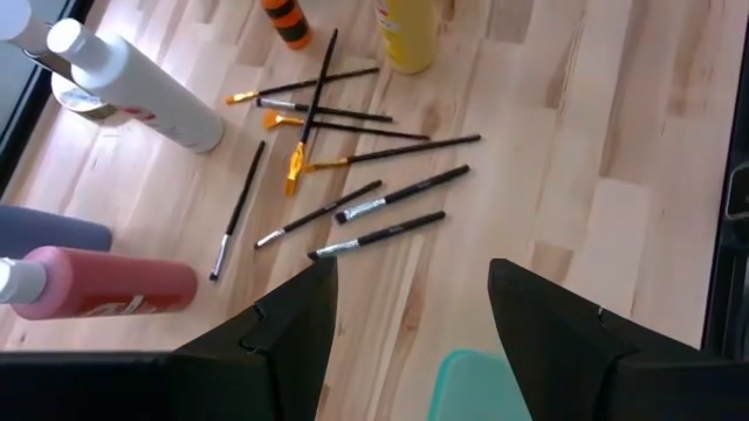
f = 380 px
Operator: If the blue bottle at pixel (32, 228) switched sides relative to the gripper, would it end up on the camera's left?
Robot: no
Operator: Would you disagree or agree that, from the camera's view, the white cap at pixel (21, 274) is not on the gripper's left?
Robot: disagree
Operator: Should a planner that only sees the right half of the picture be able to grasp the blue bottle at pixel (32, 228)?
Robot: no
